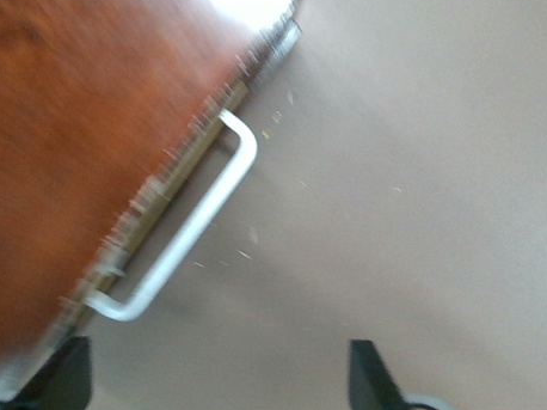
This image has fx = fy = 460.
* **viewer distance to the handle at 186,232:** 345 mm
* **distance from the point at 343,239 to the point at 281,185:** 84 mm
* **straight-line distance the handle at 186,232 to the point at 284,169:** 151 mm
